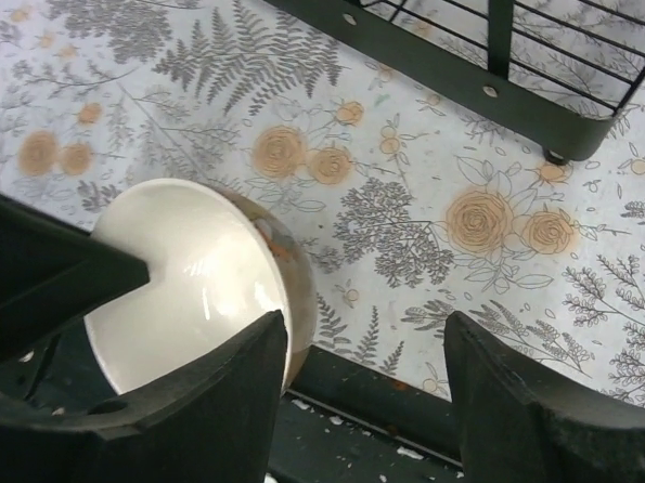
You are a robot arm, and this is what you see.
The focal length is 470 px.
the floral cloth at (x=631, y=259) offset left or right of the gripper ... 0.152 meters right
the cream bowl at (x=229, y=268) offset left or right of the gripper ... 0.070 meters left
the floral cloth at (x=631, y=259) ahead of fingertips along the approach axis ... 0.091 meters
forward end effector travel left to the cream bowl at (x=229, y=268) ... 0.072 meters
